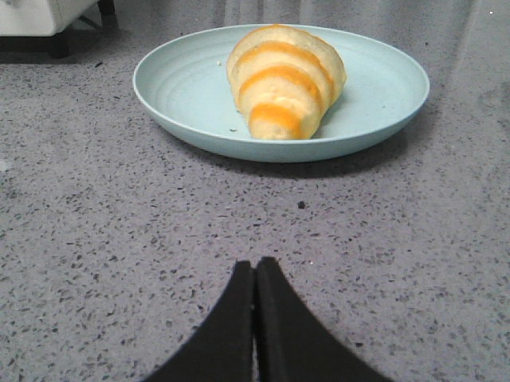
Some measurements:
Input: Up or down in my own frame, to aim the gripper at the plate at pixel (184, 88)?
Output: Up.
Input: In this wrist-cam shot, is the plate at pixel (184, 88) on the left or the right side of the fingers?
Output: Left.
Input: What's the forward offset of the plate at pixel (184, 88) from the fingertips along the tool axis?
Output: 210 mm.
